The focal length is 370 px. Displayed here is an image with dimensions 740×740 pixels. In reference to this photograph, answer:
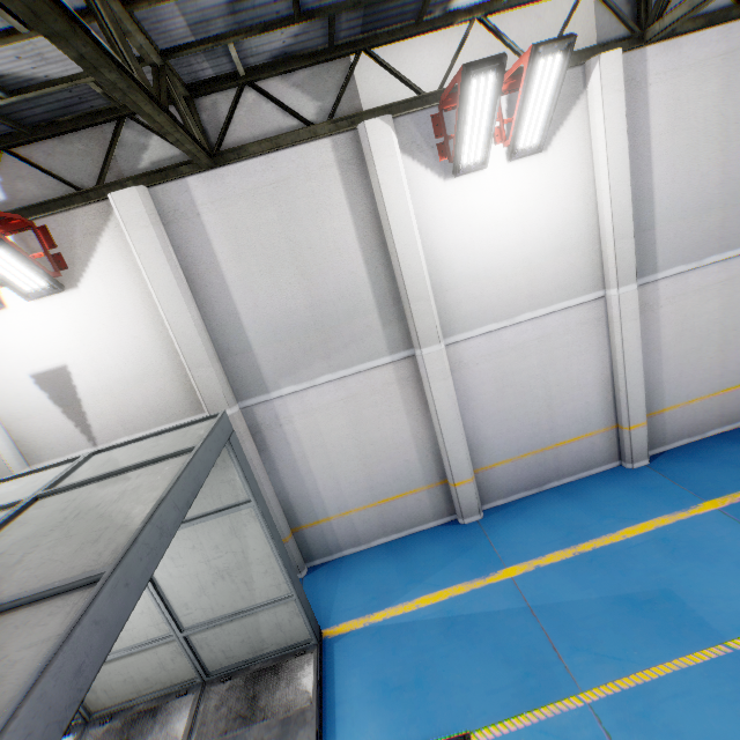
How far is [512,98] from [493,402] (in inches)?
215

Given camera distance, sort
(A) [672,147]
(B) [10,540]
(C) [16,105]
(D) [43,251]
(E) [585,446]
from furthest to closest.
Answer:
(E) [585,446] → (A) [672,147] → (D) [43,251] → (C) [16,105] → (B) [10,540]

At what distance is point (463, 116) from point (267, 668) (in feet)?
30.4

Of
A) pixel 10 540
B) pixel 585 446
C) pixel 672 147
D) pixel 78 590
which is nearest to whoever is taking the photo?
pixel 78 590

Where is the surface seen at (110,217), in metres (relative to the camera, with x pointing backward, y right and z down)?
(-6.01, -4.21, -2.47)

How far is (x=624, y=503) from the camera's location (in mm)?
7492

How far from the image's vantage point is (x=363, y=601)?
23.1ft

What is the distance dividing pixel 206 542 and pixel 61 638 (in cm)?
378

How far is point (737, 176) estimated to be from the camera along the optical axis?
23.2 ft

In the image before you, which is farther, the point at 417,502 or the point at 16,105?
the point at 417,502

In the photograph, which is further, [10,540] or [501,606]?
[501,606]

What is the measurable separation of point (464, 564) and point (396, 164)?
7.38m

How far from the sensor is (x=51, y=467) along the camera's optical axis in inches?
206

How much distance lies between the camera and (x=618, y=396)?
794 cm

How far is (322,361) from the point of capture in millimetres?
7051

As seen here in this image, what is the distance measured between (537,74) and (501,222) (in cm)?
212

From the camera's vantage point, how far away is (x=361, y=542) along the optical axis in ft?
27.0

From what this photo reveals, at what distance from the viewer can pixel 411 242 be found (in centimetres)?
645

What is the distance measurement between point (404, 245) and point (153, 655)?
26.1 feet

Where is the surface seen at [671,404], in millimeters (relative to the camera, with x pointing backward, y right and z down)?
(-8258, 6722, 761)

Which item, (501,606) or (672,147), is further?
(672,147)

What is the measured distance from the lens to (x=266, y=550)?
5.75 metres

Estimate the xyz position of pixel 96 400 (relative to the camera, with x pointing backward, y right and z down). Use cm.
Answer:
(-675, -499, 56)
